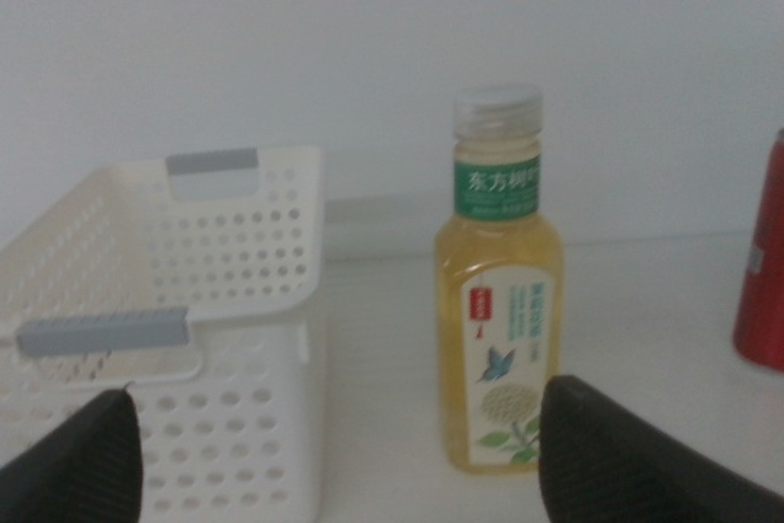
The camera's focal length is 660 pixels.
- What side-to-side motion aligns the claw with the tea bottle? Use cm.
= 8 right
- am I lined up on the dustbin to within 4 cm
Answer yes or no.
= no
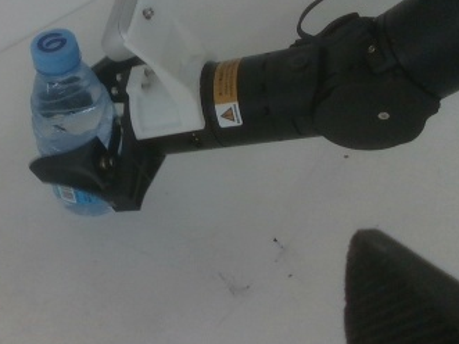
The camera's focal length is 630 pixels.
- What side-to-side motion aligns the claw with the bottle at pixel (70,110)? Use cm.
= 5 left
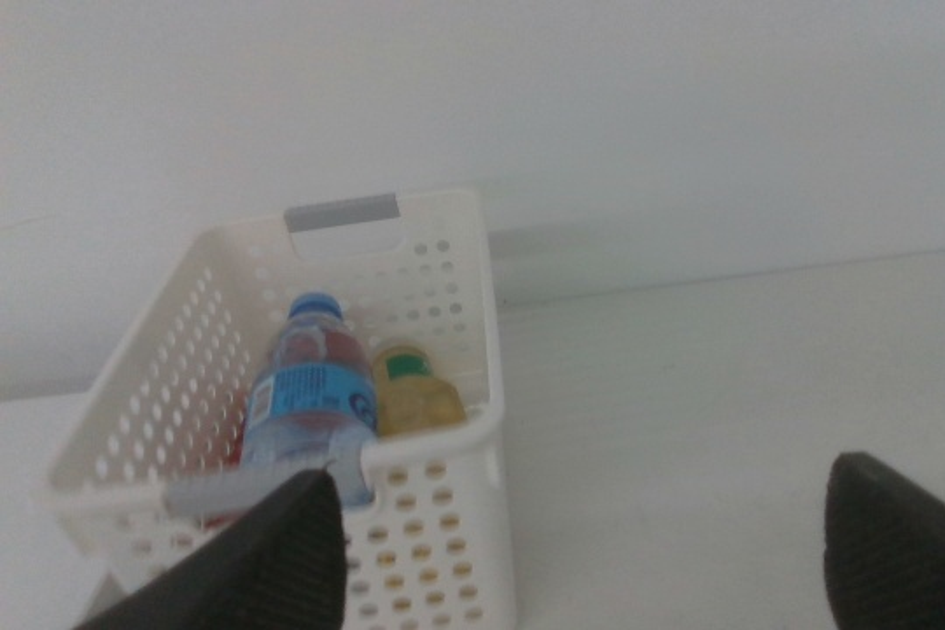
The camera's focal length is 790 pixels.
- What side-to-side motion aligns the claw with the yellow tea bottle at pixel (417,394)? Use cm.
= 9 left
